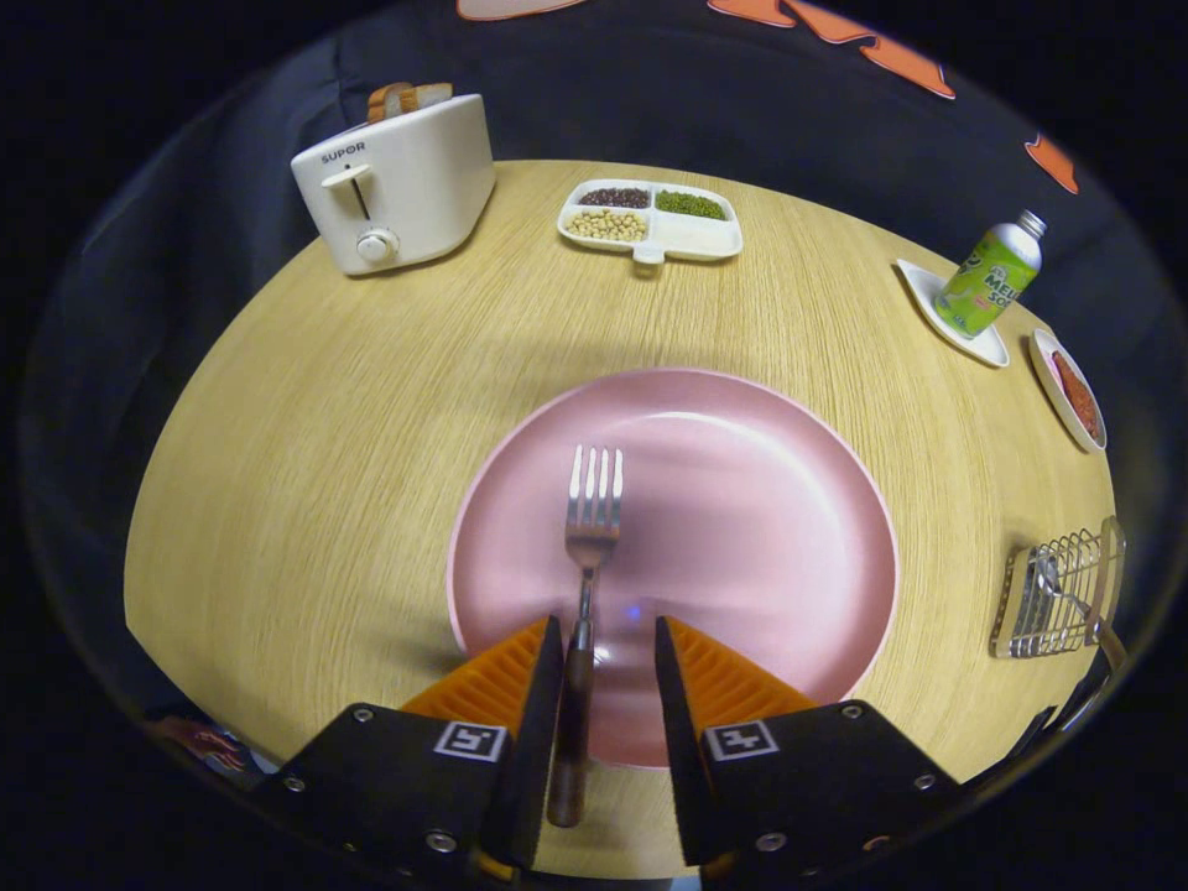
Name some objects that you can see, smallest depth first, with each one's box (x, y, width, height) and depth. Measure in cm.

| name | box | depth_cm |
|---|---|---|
| fork with brown handle | [547, 446, 75, 381] | 18.4 |
| pink plate | [447, 369, 450, 398] | 18.9 |
| white divided dish | [557, 178, 187, 87] | 28.1 |

